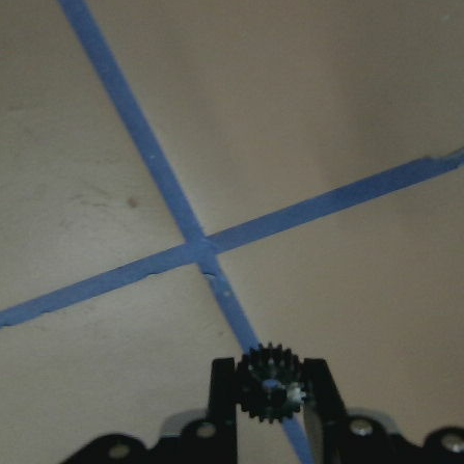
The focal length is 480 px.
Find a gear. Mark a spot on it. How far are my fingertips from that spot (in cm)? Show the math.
Where the fingertips would meet: pixel (270, 392), depth ≈ 16.0 cm
Gear: pixel (271, 393), depth ≈ 14.5 cm
Forward = object depth - fingertip depth = 14.5 - 16.0 = -1.5 cm
Right of the fingertips ≈ -0.1 cm
Down from the fingertips ≈ -0.5 cm
Straight-line distance = √(forward² + right² + down²) = √((-1.5)² + (-0.1)² + (-0.5)²) = 1.6 cm
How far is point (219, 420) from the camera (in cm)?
11.8
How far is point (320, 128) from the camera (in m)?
0.196
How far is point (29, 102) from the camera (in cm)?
20.2
